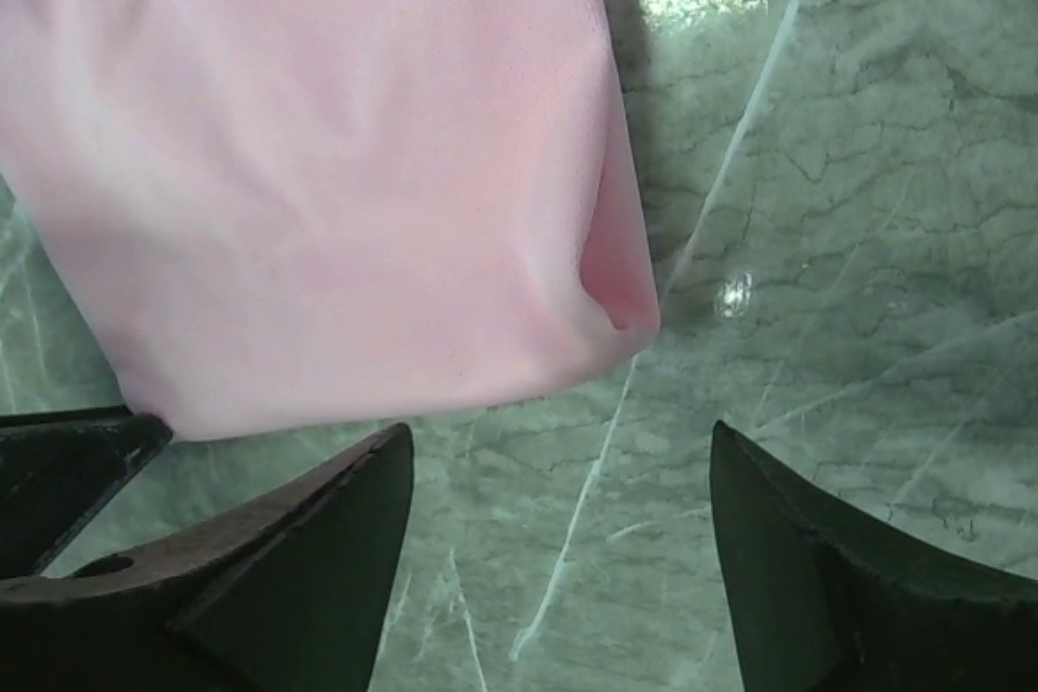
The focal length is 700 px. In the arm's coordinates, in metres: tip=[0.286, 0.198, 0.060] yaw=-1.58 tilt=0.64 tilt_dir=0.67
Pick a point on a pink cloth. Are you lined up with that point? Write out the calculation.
Pink cloth: pixel (322, 173)
Spot straight below the gripper: (639, 364)
Gap right in the picture ≈ -0.095 m
Gap up in the picture ≈ 0.046 m
Picture right, in the arm's axes = (cos(yaw), sin(yaw)) = (cos(-1.58), sin(-1.58)) = (-0.009, -1.000)
Picture up, in the arm's axes = (-sin(yaw), cos(yaw)) = (1.000, -0.009)
Move = gap right × picture right + gap up × picture up = -0.095 × (-0.009, -1.000) + 0.046 × (1.000, -0.009) = (0.047, 0.095) m
New position = tip + move = (0.286, 0.198) + (0.047, 0.095) = (0.333, 0.293) m
Length of the move = √(0.047² + 0.095²) = 0.106 m
Lined up (within 0.02 m)? 0.106 ≥ 0.02, so no
